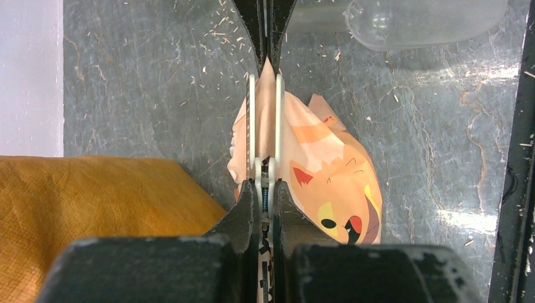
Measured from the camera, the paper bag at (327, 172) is 9 inches away.
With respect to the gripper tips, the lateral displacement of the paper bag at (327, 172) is 2 inches to the right.
